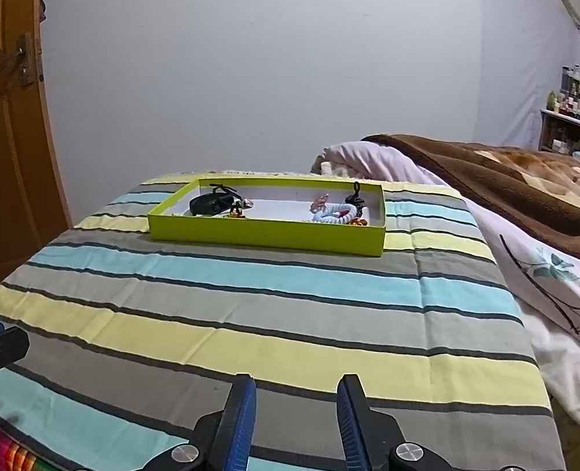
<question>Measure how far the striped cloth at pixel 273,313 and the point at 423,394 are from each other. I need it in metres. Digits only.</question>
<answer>0.137</answer>
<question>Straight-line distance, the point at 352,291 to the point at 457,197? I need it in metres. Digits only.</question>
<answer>0.335</answer>
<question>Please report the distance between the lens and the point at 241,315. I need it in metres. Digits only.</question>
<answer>0.283</answer>
